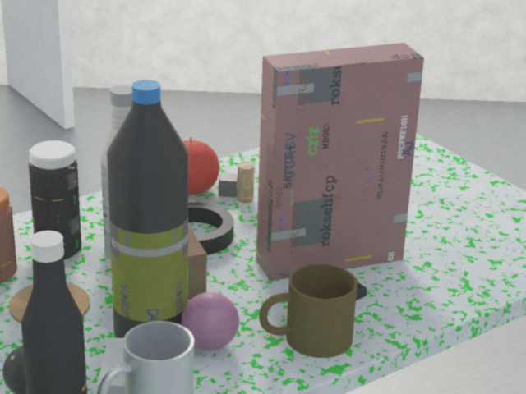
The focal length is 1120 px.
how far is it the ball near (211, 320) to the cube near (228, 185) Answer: approx. 0.40 m
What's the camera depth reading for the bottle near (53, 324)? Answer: approx. 1.07 m
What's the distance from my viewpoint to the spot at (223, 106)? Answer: approx. 4.29 m
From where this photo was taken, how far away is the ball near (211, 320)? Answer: approx. 1.25 m
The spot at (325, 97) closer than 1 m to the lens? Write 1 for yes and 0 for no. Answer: 0
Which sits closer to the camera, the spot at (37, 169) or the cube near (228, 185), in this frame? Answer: the spot at (37, 169)
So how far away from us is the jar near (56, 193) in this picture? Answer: approx. 1.40 m
